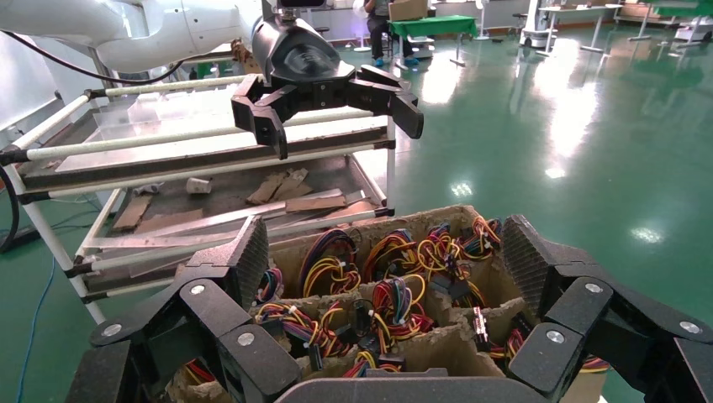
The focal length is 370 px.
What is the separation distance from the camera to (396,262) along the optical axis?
0.463 meters

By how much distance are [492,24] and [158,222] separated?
247.16 inches

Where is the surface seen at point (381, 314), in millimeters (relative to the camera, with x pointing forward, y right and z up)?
(359, 22, -107)

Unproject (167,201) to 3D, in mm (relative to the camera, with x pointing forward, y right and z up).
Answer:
(1525, -800, 18)

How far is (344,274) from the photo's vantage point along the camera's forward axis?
0.451 meters

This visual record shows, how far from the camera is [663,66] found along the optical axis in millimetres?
4715

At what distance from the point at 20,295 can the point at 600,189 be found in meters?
3.120

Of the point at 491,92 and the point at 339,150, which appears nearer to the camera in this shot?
the point at 339,150

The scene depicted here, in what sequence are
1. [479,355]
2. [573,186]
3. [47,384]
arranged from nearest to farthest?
[479,355] → [47,384] → [573,186]

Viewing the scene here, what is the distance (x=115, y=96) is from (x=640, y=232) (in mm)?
2571

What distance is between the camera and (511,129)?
313.5 cm

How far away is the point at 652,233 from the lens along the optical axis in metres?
1.924

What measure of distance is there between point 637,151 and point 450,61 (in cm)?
307.9

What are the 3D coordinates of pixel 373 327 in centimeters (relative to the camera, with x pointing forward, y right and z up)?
(34.9, 1.4, -11.6)

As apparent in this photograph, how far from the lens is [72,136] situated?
3.797 ft

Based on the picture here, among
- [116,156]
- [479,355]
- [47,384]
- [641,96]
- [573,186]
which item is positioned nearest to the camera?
[479,355]

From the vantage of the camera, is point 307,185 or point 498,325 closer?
point 498,325

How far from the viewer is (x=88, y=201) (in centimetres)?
205.1

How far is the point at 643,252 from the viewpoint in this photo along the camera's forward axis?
5.943 ft

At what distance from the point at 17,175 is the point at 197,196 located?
0.631 meters

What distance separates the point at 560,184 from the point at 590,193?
0.181m

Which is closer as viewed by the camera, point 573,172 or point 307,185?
point 307,185

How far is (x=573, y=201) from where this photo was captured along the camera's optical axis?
2.208m
